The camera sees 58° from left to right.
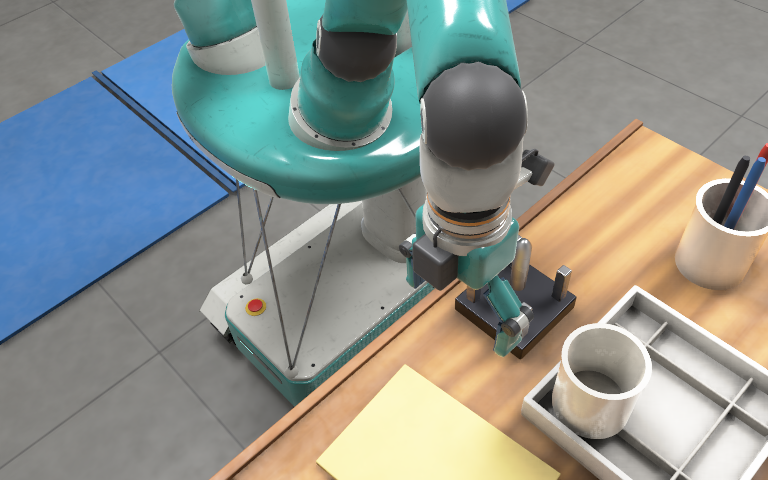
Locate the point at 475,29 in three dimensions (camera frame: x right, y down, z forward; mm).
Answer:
(60, -139, 461)

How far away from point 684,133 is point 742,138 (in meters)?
0.17

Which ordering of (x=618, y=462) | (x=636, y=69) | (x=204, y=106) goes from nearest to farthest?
(x=618, y=462), (x=204, y=106), (x=636, y=69)

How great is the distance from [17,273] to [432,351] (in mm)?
1531

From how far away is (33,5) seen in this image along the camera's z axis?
9.564 ft

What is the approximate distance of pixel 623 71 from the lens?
241.5 centimetres

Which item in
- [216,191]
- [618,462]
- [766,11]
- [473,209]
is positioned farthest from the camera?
[766,11]

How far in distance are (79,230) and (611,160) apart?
158.0 cm

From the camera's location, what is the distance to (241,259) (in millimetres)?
1967

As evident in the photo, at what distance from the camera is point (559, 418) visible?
780 millimetres

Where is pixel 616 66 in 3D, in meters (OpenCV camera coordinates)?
(0.809, -0.604, 2.435)

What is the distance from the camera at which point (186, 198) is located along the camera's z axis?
2.11 metres

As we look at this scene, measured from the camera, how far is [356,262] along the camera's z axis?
5.436ft

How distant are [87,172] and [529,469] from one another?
1.87m

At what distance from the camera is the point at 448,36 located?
1.516 ft

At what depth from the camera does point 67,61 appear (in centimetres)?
263.9

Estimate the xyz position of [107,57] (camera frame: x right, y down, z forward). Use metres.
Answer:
(-1.044, -0.689, 2.642)

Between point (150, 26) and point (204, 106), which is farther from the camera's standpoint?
point (150, 26)

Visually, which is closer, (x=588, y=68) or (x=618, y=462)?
(x=618, y=462)

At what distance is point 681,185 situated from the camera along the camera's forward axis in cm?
103.7

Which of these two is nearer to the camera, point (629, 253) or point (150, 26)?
point (629, 253)

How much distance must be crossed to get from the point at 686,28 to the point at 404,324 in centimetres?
216.6

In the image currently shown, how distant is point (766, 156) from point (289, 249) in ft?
3.93
